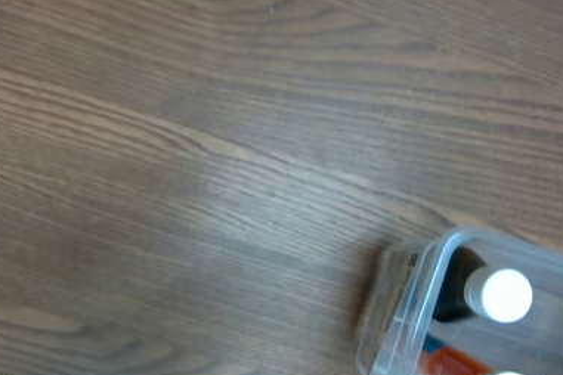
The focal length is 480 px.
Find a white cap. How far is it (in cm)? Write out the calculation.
Position in the image: (497, 294)
Edges: (497, 269), (497, 321)
Span in the image = 321 − 269 = 52 px
Actual span ≈ 2.9 cm
Depth = focal length × actual span ÷ span in the image = 480 × 2.9 ÷ 52 = 26.8 cm
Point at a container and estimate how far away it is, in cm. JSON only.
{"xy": [553, 347], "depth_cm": 39.1}
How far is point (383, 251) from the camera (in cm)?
37.6
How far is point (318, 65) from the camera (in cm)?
36.6
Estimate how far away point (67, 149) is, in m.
0.347
